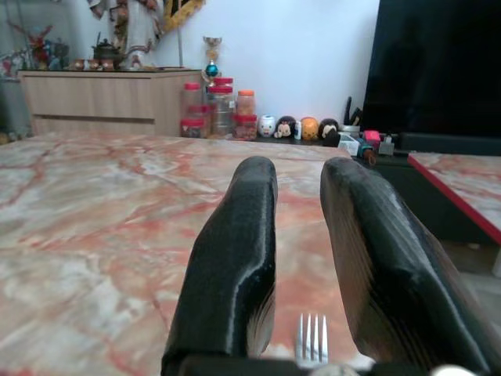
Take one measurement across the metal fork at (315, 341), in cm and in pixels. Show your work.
Actual span ≈ 2.4 cm
Edges: (297, 341), (327, 341)
Span in the image = 327 - 297 = 30 px
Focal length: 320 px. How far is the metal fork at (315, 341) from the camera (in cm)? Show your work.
Depth = focal length × actual span / span in the image = 320 × 2.4 / 30 = 25.6 cm
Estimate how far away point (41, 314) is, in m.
0.275
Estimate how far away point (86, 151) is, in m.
0.773
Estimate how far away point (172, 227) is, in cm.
42.2
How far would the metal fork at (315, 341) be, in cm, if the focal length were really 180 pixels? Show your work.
Depth = focal length × actual span / span in the image = 180 × 2.4 / 30 = 14.4 cm
